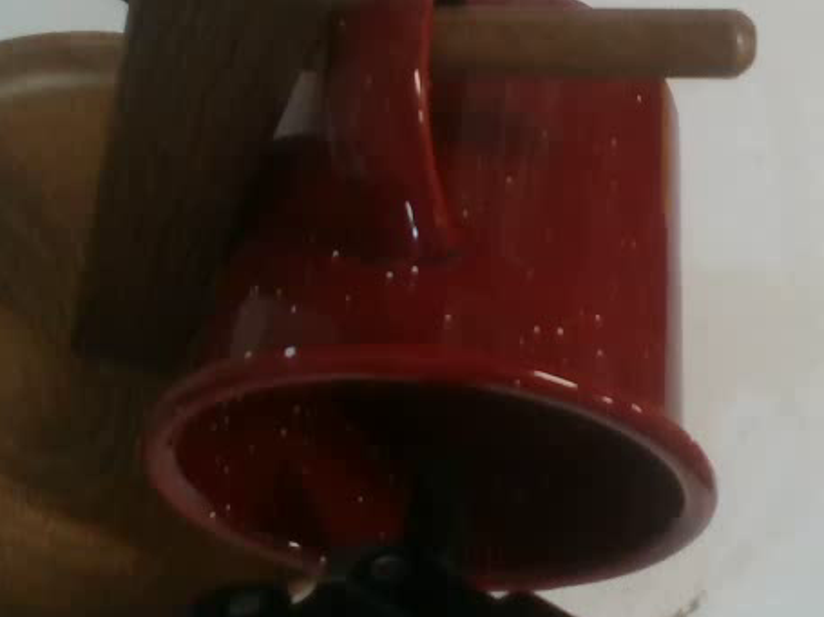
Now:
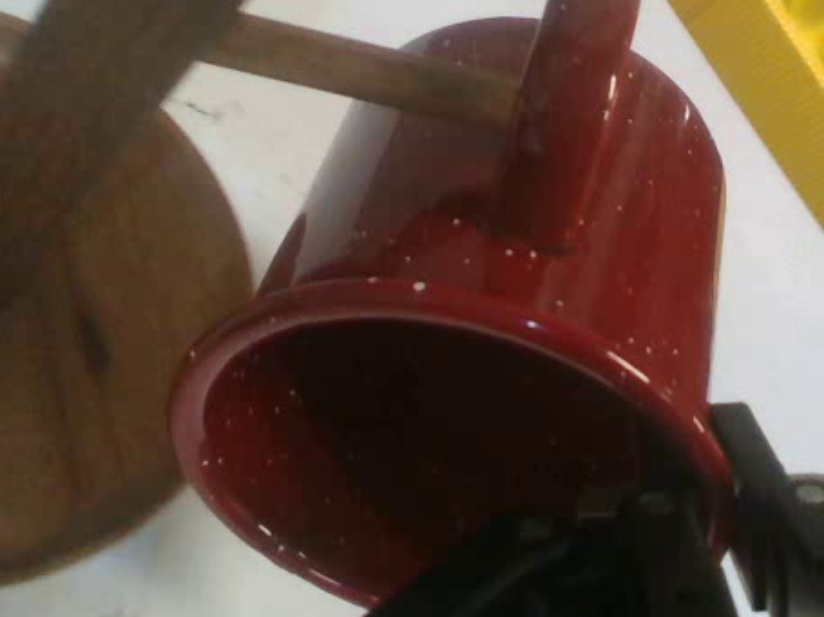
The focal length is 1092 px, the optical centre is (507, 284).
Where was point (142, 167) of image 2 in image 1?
hidden
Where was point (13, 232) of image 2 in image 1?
[169, 275]
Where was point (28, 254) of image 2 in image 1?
[189, 293]
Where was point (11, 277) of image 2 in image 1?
[181, 316]
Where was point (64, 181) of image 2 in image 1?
[201, 221]
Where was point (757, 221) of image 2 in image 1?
out of view
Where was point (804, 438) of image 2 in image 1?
out of view
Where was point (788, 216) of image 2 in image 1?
out of view
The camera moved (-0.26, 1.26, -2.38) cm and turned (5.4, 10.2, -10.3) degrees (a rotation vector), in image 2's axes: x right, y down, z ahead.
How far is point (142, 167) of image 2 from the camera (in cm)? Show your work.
In image 1: hidden, so can't triangulate
Depth ≈ 29.6 cm
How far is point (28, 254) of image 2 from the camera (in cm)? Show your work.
In image 1: (189, 293)
Lens distortion: small
With the camera's turn undone = (189, 293) rotated by (-5.4, -10.2, 10.3) degrees = (-42, 321)
Parallax in x = -42 − 28 = -70 px
Pixels from centre = -42 − 507 = -549 px
Depth = (focal length × move right − pixels from centre × move ahead) ÷ parallax = (1092 × (-0.26) − (-549) × (-2.38)) ÷ (-70) = (-283.92 − 1306.62) ÷ (-70) = -1590.54 ÷ (-70) = 22.7 cm
